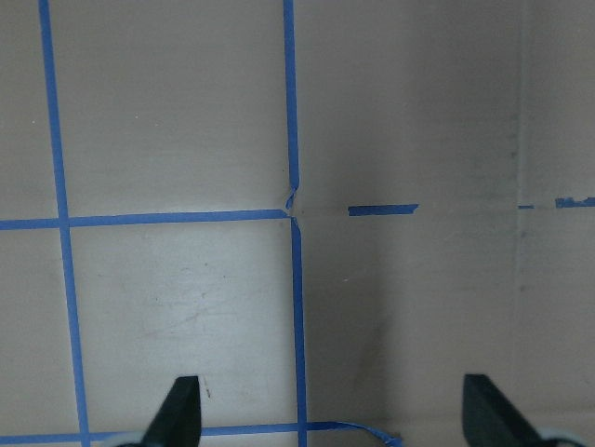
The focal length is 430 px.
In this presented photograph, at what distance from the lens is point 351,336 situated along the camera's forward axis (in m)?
0.474

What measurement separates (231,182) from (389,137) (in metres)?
0.171

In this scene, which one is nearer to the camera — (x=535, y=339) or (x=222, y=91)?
(x=222, y=91)

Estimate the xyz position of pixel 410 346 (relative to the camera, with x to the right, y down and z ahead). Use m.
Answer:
(0.121, 0.137, 0.477)

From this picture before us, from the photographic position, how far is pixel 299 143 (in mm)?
447

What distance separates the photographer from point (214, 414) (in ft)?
1.575

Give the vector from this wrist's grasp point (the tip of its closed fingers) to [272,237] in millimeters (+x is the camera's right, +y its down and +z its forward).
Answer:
(-42, -44, 298)

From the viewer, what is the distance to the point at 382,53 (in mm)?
440

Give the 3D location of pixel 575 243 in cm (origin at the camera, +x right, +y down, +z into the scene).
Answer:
(29.9, 2.2, 46.9)

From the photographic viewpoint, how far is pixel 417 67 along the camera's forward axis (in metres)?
0.442

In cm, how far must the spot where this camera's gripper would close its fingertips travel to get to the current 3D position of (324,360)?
33.0

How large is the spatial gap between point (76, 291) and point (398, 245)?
0.348 metres

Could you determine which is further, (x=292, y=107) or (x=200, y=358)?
(x=200, y=358)

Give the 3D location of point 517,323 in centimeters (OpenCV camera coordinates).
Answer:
(24.0, 11.2, 47.7)

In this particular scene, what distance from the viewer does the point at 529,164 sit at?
457 millimetres

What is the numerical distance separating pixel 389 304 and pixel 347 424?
146 millimetres

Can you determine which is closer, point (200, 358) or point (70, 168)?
point (70, 168)

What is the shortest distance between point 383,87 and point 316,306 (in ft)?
0.795

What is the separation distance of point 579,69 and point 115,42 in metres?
0.477

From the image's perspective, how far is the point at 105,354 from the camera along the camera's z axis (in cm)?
46.8

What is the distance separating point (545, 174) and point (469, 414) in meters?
0.397

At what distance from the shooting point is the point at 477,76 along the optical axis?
1.460 feet

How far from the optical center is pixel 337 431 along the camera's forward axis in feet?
1.596

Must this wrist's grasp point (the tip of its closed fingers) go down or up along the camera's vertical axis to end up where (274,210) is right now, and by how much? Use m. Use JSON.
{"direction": "up", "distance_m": 0.071}

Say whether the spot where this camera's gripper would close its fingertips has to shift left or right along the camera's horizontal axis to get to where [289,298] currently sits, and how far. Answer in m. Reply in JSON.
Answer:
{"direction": "left", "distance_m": 0.025}
